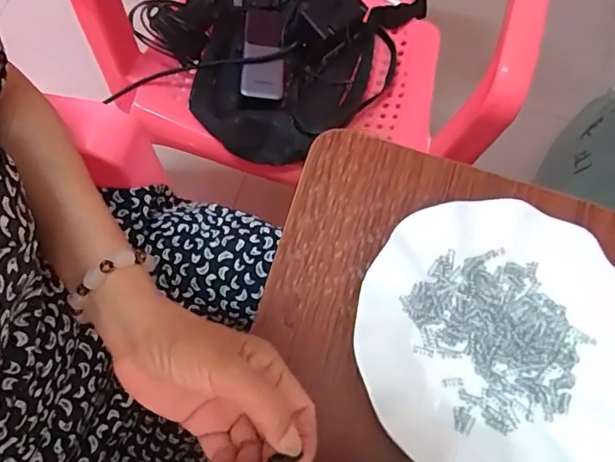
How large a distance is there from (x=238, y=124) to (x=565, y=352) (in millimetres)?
400

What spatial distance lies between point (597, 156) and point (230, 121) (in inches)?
20.59

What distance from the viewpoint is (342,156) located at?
401 millimetres

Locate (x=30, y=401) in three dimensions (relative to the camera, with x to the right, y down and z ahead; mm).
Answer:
(-189, 116, 333)

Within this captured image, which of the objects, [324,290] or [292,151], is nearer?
[324,290]

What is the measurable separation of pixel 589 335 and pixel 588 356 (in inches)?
0.53

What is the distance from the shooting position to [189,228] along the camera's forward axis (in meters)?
0.471

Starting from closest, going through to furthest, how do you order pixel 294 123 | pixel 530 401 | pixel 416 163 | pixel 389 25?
pixel 530 401 → pixel 416 163 → pixel 294 123 → pixel 389 25

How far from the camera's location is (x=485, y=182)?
1.322 ft

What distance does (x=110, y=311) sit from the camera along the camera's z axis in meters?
0.297

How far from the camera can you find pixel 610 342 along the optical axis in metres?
0.369

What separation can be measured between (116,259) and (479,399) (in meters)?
0.251

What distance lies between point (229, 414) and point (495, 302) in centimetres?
19.5

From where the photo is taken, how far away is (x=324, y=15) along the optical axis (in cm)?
63.1

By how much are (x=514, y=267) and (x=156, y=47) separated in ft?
1.564

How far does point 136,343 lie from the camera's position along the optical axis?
287 mm

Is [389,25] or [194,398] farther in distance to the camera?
[389,25]

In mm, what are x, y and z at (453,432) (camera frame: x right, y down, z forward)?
(91, 127, 342)

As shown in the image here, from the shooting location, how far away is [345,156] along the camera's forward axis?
401 millimetres

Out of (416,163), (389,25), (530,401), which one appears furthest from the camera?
(389,25)

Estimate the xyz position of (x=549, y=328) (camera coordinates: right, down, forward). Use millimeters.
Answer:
(161, 65, 369)

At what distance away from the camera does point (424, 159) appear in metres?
0.401

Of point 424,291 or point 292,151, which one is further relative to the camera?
point 292,151
